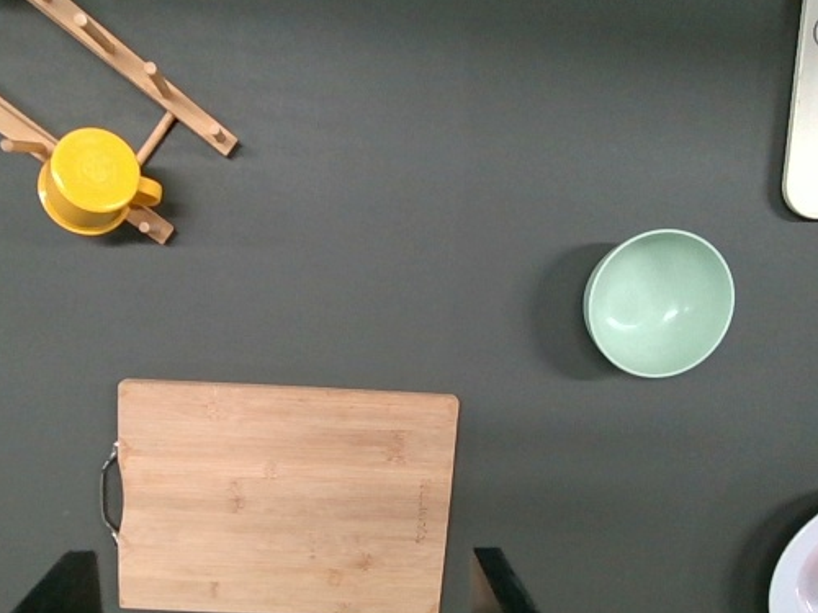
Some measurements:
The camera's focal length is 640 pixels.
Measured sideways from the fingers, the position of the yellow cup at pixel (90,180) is 17.3 cm to the left.
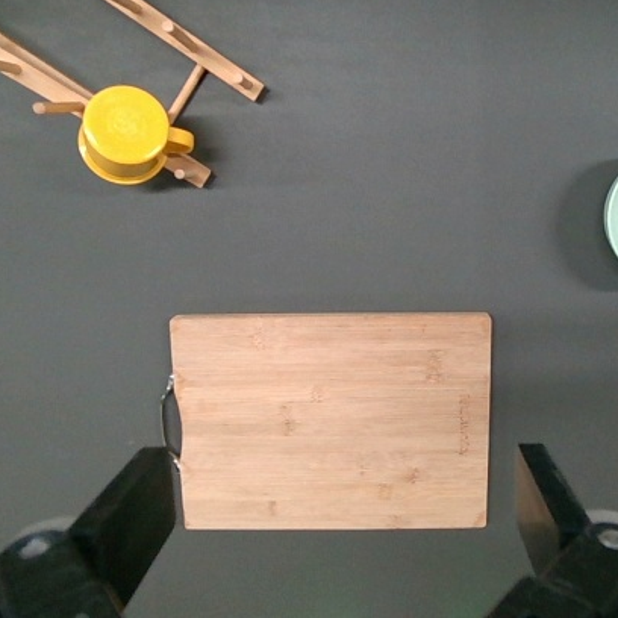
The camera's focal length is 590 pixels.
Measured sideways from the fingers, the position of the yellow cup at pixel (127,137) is 20.1 cm to the left.
